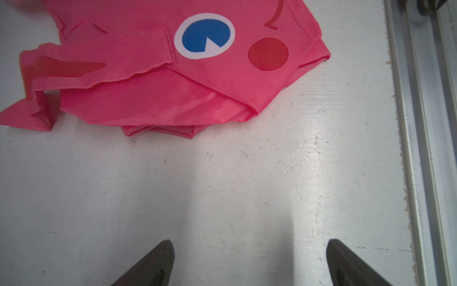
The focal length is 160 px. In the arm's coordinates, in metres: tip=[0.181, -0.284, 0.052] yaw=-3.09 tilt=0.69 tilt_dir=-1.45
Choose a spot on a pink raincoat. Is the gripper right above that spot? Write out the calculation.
Pink raincoat: at (173, 74)
Where the gripper would land: (239, 223)
Error right in the image: about -0.056 m
Error up in the image: about 0.118 m
Image right, in the arm's axes = (cos(yaw), sin(yaw)) = (cos(-3.09), sin(-3.09)) = (-0.999, -0.052)
Image up, in the arm's axes = (-sin(yaw), cos(yaw)) = (0.052, -0.999)
Move = error right * image right + error up * image up = -0.056 * (-0.999, -0.052) + 0.118 * (0.052, -0.999) = (0.062, -0.115) m
New position = tip + move = (0.181, -0.284) + (0.062, -0.115) = (0.243, -0.399) m
Length of the move = sqrt(0.062^2 + (-0.115)^2) = 0.131 m
Lined up (within 0.02 m)? 0.131 >= 0.02, so no
